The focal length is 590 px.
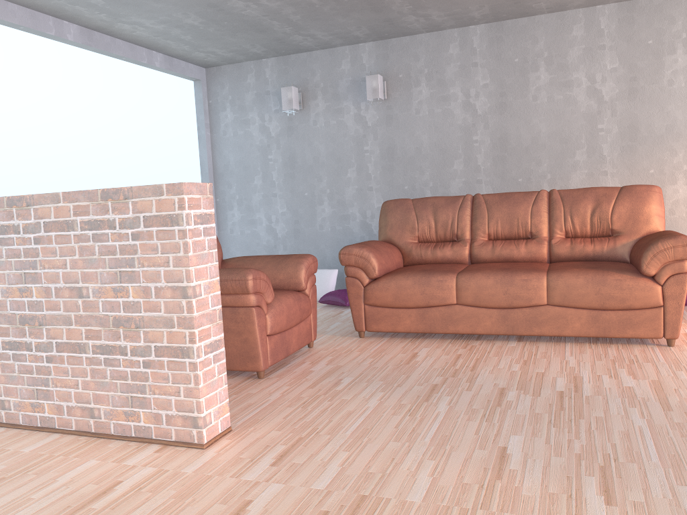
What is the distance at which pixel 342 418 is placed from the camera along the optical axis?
2625 millimetres

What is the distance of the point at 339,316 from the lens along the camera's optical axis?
5.04 metres

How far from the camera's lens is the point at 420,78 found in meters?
5.55

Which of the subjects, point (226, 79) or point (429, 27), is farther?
point (226, 79)

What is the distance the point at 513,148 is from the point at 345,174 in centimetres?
162

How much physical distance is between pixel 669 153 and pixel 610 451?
11.8 ft

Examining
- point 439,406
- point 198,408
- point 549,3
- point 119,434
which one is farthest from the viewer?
point 549,3

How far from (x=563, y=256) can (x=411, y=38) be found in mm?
2614

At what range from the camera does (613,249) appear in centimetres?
407

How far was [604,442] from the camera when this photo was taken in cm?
222

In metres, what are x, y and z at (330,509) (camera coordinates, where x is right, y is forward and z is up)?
(-0.04, 1.84, -0.78)

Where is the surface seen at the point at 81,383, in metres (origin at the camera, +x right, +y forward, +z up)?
(-1.13, 2.56, -0.54)

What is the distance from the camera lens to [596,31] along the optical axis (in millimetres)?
4990

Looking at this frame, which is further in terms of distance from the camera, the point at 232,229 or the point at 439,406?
the point at 232,229

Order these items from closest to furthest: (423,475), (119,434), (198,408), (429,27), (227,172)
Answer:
(423,475)
(198,408)
(119,434)
(429,27)
(227,172)

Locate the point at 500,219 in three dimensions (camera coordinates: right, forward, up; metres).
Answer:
(1.16, 4.41, 0.28)

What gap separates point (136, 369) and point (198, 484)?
0.62 metres

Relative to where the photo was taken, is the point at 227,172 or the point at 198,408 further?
the point at 227,172

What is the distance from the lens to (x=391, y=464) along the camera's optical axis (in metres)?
2.13

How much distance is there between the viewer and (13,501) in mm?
2010

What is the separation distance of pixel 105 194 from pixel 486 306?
7.90 feet

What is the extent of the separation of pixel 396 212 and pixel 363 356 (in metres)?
1.48

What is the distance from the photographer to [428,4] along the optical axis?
15.4ft
